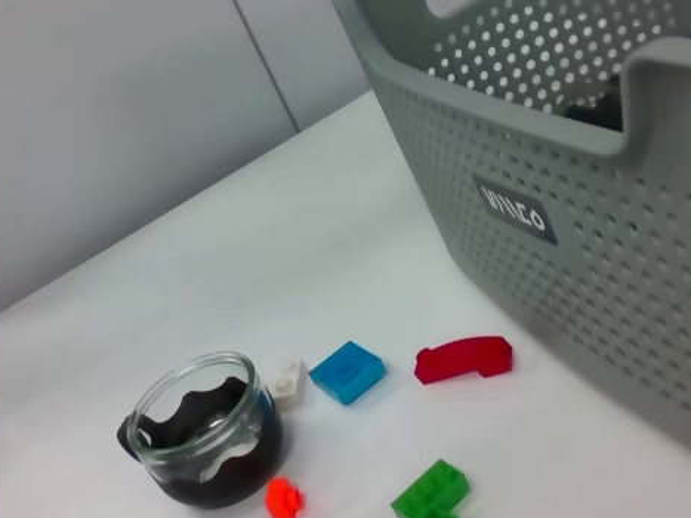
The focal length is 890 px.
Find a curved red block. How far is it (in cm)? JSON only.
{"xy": [463, 360], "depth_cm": 46.4}
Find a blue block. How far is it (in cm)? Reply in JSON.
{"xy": [348, 372], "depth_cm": 49.8}
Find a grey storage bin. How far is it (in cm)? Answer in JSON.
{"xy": [619, 166], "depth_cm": 28.4}
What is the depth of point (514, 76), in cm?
55.9
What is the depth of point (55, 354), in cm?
70.5
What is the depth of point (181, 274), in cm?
72.5
